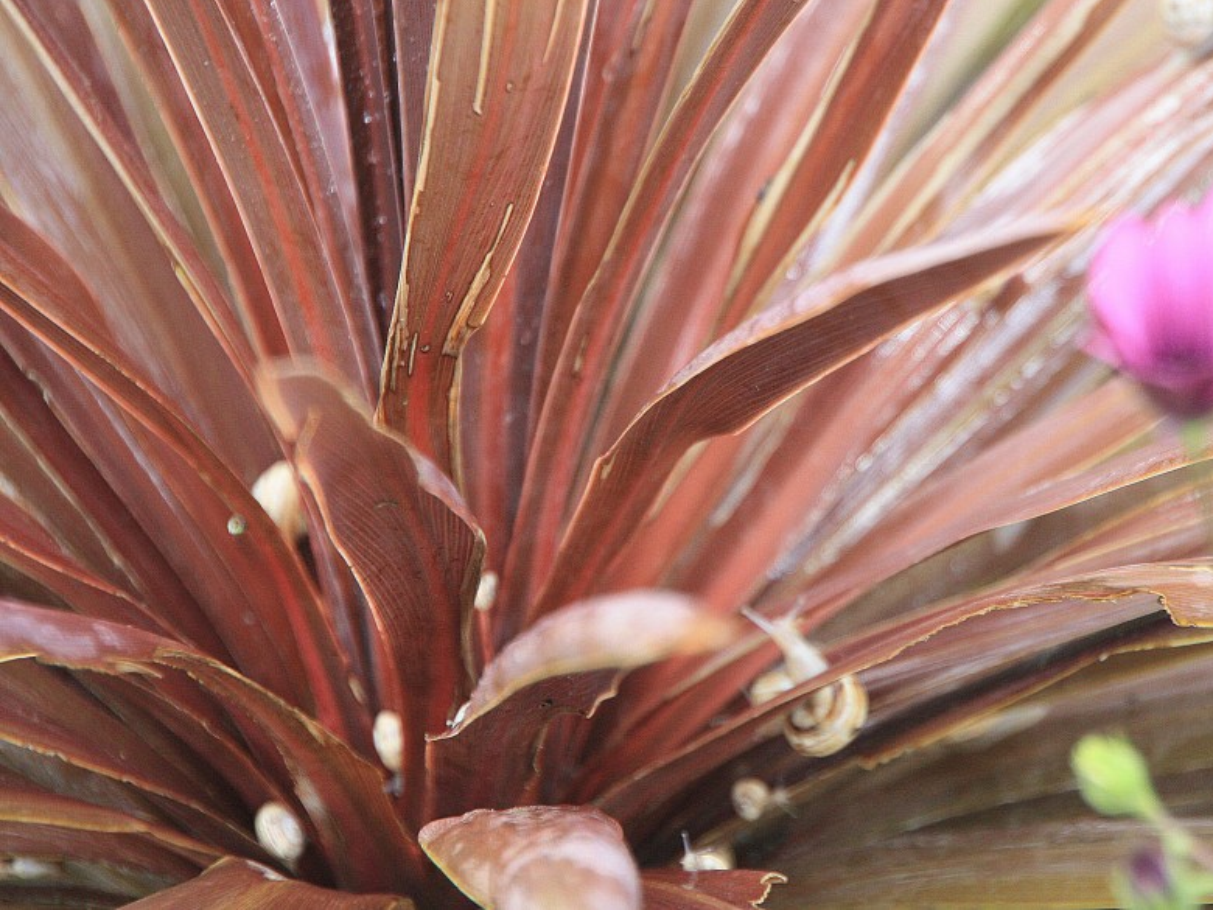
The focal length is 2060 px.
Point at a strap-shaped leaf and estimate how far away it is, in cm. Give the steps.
Location: (767, 381)
Endpoints: (509, 577), (1044, 220)
Size in the image = √((1044 − 509)² + (577 − 220)²) = 643 px
Real size ≈ 13.0 cm
Distance = focal length × real size ÷ size in the image = 2060 × 13.0 ÷ 643 = 41.6 cm
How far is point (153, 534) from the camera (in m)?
0.546
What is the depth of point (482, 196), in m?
0.454
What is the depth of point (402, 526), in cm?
43.1
